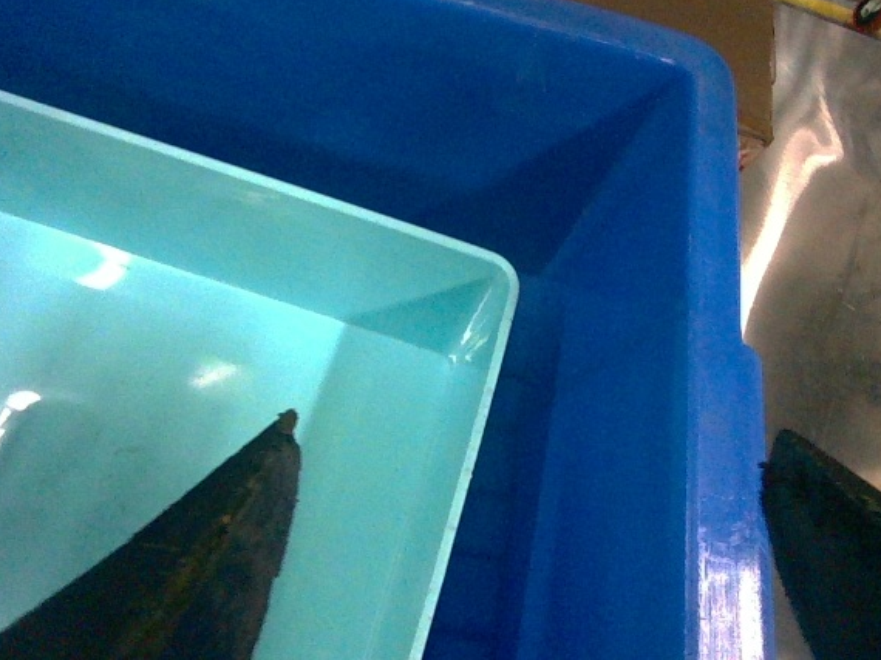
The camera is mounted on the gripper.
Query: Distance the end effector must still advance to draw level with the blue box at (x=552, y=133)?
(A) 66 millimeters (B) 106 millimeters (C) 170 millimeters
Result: (C)
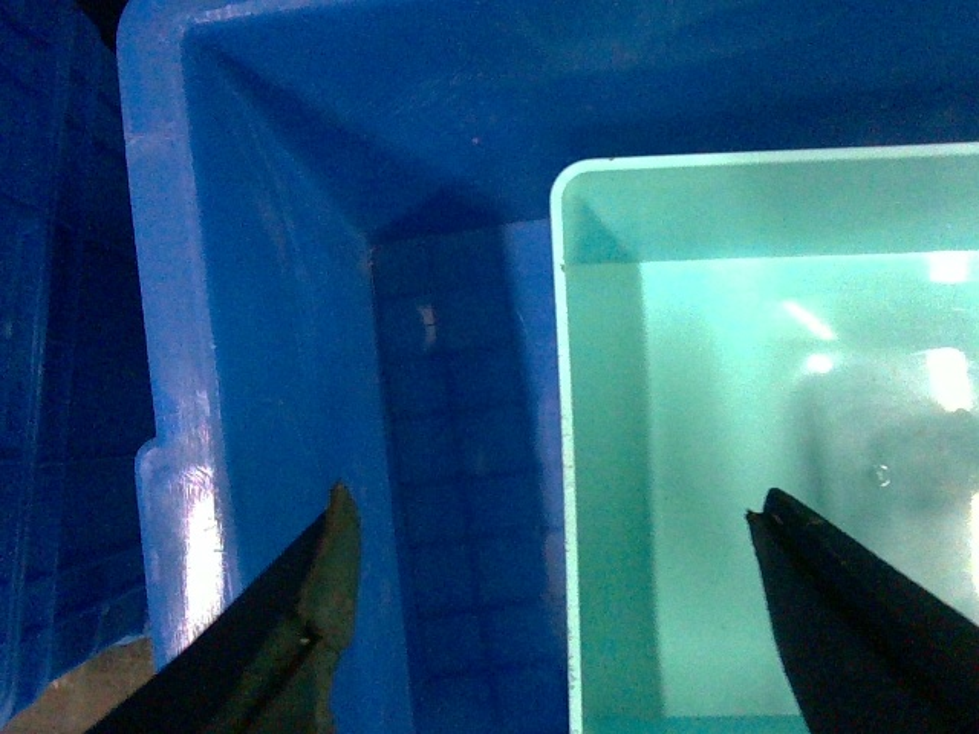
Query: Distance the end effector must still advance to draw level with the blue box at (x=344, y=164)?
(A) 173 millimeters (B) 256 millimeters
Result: (A)
